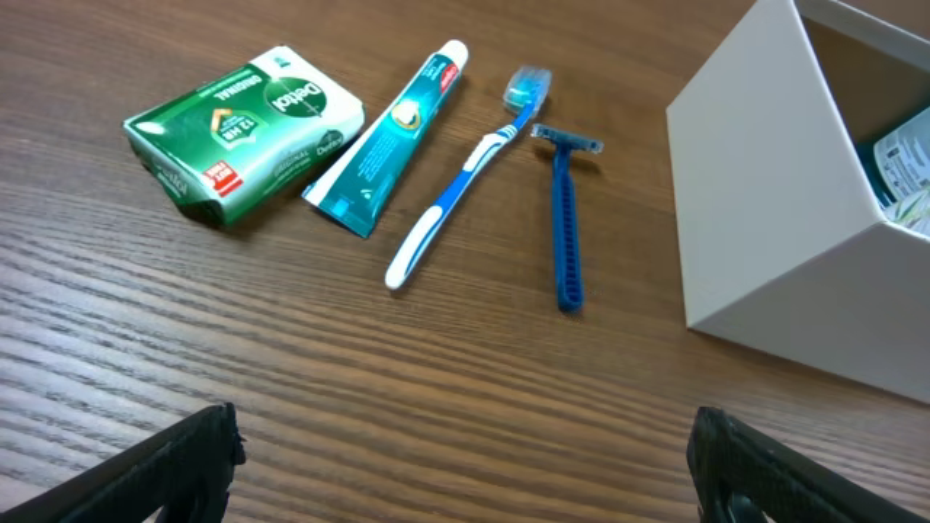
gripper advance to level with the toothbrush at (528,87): 245 mm
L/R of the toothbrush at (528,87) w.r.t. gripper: Right
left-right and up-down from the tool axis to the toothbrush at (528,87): 39 mm right and 40 mm up
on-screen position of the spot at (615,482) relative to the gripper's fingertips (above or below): Below
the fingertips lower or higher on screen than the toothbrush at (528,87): Lower
